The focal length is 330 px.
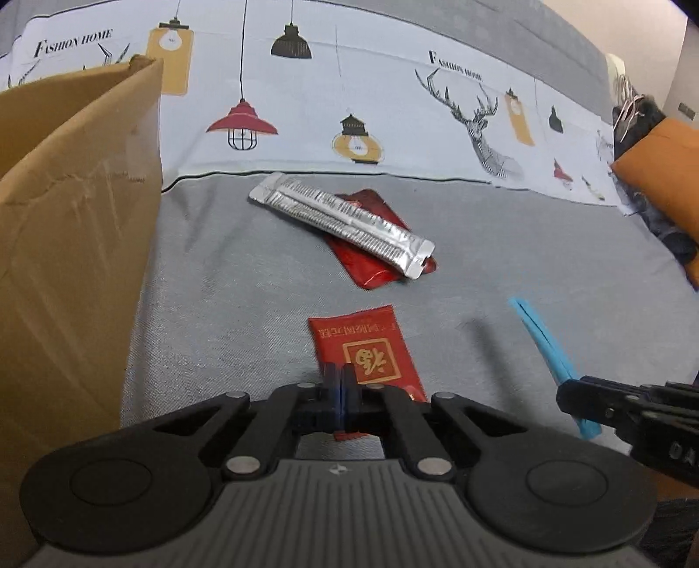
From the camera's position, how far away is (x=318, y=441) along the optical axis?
145 millimetres

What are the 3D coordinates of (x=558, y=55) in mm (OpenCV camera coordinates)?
(545, -592, 501)

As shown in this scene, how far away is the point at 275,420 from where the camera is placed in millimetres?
81

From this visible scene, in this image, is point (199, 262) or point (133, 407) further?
point (199, 262)

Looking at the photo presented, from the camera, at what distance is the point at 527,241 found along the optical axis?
1.090 ft

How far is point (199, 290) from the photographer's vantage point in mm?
197

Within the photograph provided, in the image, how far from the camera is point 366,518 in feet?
0.15

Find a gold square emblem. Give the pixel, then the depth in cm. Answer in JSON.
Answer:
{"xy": [371, 354], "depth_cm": 18.4}

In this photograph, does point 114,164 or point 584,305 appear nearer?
point 114,164

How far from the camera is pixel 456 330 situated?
0.22 metres

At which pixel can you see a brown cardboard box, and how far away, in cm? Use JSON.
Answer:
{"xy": [65, 261], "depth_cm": 8.8}

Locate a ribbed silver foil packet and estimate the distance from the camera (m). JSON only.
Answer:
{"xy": [341, 223], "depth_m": 0.250}

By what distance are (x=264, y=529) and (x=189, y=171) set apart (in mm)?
312

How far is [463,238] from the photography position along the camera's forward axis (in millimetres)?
301

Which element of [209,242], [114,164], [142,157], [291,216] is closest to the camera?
[114,164]

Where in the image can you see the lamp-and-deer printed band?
(306, 109)

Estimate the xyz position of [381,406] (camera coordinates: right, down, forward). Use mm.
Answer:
(14, 36, 101)

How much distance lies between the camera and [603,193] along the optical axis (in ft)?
1.86

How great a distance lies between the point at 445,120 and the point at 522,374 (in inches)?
15.33

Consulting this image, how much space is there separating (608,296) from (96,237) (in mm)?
478

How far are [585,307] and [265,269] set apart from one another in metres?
0.31
